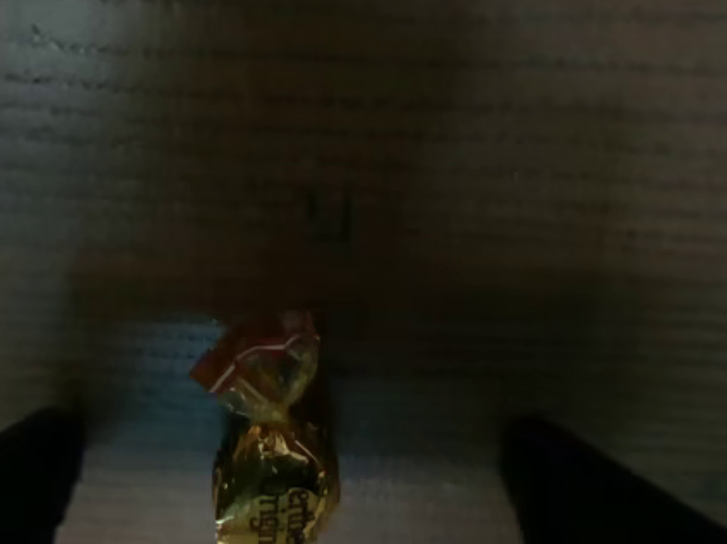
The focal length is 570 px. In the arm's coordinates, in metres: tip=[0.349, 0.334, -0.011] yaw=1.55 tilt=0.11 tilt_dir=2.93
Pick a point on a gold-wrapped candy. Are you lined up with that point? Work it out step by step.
Gold-wrapped candy: pixel (269, 448)
Spot straight below the gripper: (298, 412)
Error right in the picture ≈ -0.004 m
Error up in the picture ≈ 0.007 m (measured parallel to the ground, though from here the point appears below the landing spot)
Picture right, in the arm's axes = (cos(yaw), sin(yaw)) = (cos(1.55), sin(1.55)) = (0.021, 1.000)
Picture up, in the arm's axes = (-sin(yaw), cos(yaw)) = (-1.000, 0.021)
Move = error right × picture right + error up × picture up = -0.004 × (0.021, 1.000) + 0.007 × (-1.000, 0.021) = (-0.007, -0.004) m
Goal = tip + move = (0.349, 0.334) + (-0.007, -0.004) = (0.342, 0.330) m
Length of the move = √((-0.007)² + (-0.004)²) = 0.008 m
Lined up (within 0.02 m)? 0.008 < 0.02, so yes
